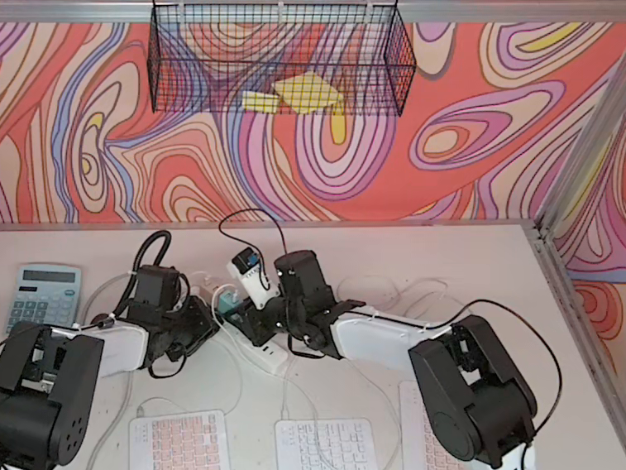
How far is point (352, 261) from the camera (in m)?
1.231
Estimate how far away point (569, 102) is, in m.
1.064
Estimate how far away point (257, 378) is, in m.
1.018
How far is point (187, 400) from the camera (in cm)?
97.9
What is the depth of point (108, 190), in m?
1.205
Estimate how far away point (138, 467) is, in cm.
91.2
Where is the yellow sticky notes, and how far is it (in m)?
(306, 93), 0.928 m
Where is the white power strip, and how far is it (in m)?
(273, 354), 1.013 m
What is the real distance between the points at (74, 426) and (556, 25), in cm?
94.1
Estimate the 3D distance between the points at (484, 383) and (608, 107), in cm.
69.4
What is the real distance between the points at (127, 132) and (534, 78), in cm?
71.3
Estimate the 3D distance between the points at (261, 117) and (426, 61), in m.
0.290
